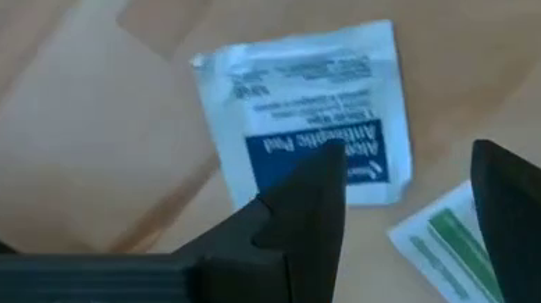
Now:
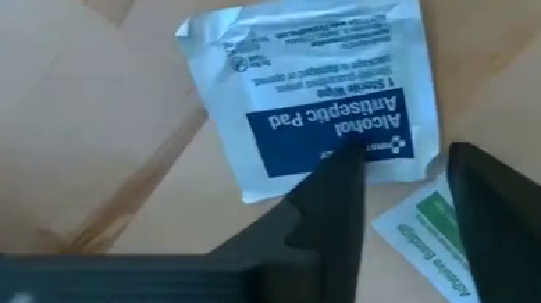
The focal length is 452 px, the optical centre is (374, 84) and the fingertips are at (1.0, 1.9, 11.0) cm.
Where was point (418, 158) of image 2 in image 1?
[393, 183]
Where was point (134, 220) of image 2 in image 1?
[164, 235]
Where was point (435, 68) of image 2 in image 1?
[408, 104]
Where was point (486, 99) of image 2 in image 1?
[458, 134]
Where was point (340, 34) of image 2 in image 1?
[329, 70]
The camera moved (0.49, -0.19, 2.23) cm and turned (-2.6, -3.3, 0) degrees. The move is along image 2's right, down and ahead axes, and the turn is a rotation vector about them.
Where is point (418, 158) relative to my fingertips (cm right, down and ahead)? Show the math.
Match in image 1: (393, 183)
Lens distortion: small
Without the rotation = (393, 183) rotated by (2.6, 3.3, 0) degrees = (419, 162)
Parallax in y = 162 - 158 = 4 px, too small to triangulate
Depth ~ 10.8 cm
Right of the camera = (x - centre x) * depth / focal length = (418 - 374) * 10.8 / 452 = 1.1 cm
Down from the camera = (y - centre y) * depth / focal length = (158 - 84) * 10.8 / 452 = 1.8 cm
From the fingertips = (right, down, depth) - fingertips = (1.1, 1.8, 10.8) - (1.0, 1.9, 11.0) = (0.1, -0.1, -0.2) cm
Is that point where the fingertips would close? yes
